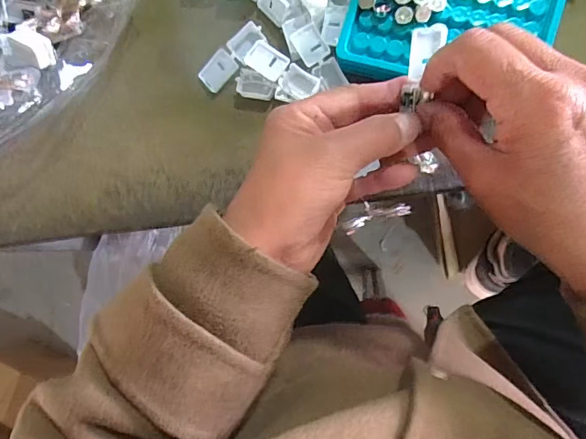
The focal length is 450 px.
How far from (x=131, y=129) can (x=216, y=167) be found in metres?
0.072

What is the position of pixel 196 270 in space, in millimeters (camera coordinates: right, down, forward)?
(-48, 25, 221)

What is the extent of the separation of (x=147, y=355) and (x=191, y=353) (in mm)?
22

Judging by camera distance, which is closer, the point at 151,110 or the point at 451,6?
the point at 451,6

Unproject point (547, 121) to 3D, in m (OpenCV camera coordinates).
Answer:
(0.105, -0.041, 0.184)

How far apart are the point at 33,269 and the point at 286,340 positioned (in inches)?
41.93

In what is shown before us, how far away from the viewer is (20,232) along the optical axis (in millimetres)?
337

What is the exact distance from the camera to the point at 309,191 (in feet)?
0.731

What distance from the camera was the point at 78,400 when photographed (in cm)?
22.9

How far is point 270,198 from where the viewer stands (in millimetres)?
220

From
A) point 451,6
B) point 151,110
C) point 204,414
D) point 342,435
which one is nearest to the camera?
point 342,435

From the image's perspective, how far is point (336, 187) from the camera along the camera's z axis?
229 millimetres

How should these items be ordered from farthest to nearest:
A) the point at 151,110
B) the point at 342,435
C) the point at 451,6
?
1. the point at 151,110
2. the point at 451,6
3. the point at 342,435

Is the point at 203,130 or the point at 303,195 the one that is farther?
the point at 203,130

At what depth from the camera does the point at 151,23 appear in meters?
0.339

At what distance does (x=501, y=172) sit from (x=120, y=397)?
0.217m

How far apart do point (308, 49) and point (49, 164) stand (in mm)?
211

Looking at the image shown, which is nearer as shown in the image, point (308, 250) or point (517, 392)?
point (308, 250)

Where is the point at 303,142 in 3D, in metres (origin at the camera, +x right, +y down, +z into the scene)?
(0.005, -0.040, 0.230)

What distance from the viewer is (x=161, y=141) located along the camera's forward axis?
1.077 feet

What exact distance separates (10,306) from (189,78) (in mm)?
1030

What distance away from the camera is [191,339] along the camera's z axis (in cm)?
22.1

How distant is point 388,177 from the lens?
10.07 inches
